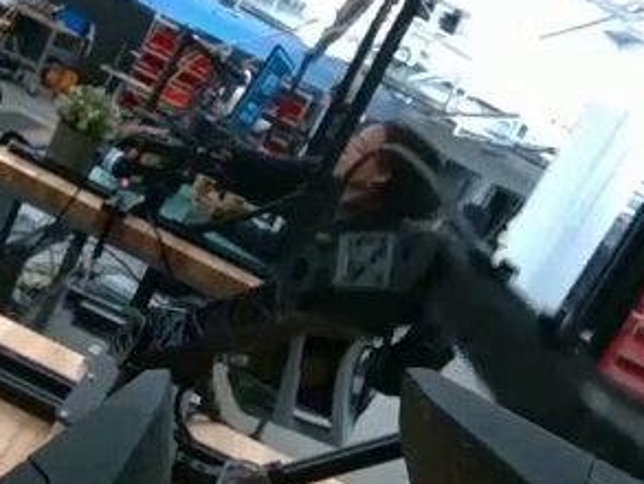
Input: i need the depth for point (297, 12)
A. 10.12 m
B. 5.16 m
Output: B.
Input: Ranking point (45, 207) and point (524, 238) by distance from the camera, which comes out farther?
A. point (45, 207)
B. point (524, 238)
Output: B.
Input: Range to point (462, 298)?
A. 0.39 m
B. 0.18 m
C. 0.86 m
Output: A.
